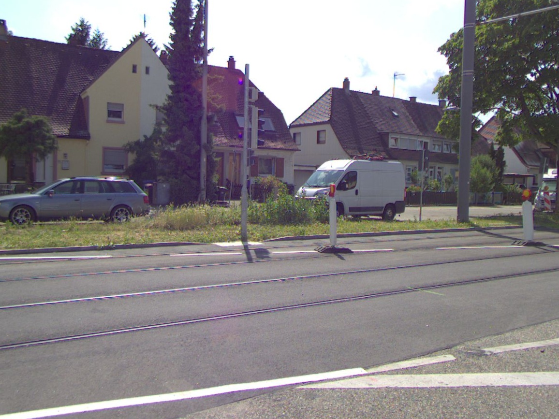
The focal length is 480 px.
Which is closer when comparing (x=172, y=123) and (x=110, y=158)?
(x=172, y=123)

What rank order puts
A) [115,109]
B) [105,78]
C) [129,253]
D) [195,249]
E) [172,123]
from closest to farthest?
[129,253]
[195,249]
[172,123]
[105,78]
[115,109]

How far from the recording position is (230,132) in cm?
3214

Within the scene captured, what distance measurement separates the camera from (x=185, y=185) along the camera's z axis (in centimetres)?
2378

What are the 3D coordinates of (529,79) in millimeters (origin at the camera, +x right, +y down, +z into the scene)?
(13061, -6594, 26009)

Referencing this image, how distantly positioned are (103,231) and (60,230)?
1.14m

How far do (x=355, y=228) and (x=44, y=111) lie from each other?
17.5m

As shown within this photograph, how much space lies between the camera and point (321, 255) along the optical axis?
9842 millimetres

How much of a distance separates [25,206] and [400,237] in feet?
34.0

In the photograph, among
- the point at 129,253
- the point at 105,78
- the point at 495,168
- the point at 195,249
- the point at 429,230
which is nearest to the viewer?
the point at 129,253

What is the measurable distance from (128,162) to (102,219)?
15.9 m

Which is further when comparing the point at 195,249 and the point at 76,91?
the point at 76,91

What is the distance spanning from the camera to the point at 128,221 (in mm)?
12986

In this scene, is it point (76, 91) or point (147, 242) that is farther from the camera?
point (76, 91)

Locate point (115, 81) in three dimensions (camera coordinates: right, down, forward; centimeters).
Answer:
(-973, -726, 2724)

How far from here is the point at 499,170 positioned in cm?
4638

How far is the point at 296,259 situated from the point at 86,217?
22.4 feet

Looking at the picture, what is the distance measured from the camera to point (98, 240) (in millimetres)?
9996

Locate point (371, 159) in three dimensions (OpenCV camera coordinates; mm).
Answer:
(3717, -2001, 19827)

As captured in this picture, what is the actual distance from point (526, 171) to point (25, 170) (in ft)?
173

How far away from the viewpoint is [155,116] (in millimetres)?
28964

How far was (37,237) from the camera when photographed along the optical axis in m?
9.50

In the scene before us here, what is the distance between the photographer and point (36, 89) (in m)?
26.3
